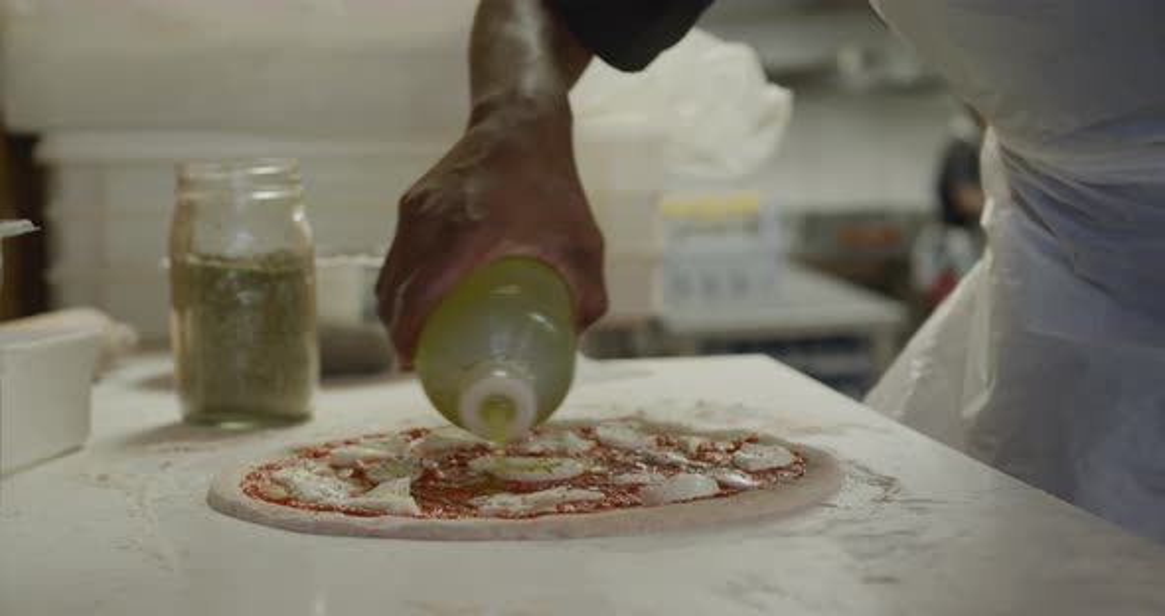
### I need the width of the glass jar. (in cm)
approx. 9.2 cm

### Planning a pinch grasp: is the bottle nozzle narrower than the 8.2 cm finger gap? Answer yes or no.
yes

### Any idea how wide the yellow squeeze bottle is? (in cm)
approx. 8.2 cm

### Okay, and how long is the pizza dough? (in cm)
approx. 32.2 cm

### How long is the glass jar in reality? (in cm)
approx. 16.5 cm

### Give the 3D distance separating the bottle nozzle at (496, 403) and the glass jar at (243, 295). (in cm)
approx. 29.0 cm

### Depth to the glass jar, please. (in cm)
approx. 137.1 cm

